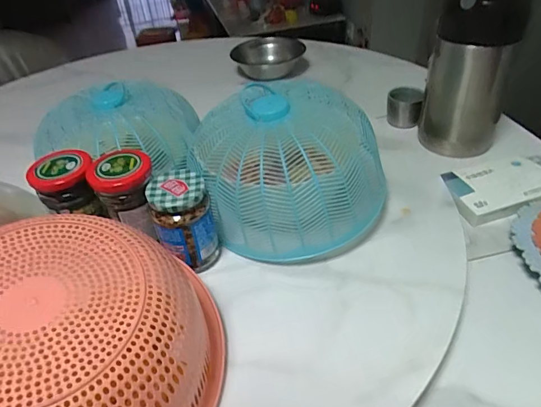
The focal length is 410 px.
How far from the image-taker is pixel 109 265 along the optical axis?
0.304m

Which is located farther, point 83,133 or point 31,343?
point 83,133

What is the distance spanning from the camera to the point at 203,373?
33.1cm

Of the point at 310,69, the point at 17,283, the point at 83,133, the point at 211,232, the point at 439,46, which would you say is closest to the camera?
the point at 17,283

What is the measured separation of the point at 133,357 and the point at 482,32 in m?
0.553

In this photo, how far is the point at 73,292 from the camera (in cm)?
28.6

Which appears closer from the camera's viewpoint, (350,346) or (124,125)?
(350,346)

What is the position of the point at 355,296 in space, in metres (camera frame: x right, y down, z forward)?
(0.085, 0.093, 0.414)

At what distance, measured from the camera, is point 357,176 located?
46.8 cm

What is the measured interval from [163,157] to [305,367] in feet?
1.375

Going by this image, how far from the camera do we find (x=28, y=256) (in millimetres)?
302

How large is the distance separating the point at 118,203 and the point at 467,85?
485 millimetres

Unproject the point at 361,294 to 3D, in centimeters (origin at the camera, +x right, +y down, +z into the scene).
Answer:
(9.2, 9.1, 41.4)

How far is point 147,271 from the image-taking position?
0.306 meters

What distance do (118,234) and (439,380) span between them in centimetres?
30.7

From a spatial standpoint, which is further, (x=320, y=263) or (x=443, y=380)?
(x=320, y=263)

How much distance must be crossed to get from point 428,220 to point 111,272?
14.14 inches

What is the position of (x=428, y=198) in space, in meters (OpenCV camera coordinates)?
(0.198, -0.006, 0.515)

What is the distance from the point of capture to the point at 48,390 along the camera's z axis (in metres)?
0.240

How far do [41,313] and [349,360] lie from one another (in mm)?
251

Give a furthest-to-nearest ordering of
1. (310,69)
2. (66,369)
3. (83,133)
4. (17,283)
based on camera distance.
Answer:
(310,69) → (83,133) → (17,283) → (66,369)

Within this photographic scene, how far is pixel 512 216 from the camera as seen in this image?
50.6 cm

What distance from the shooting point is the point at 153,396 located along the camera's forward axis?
26.5cm
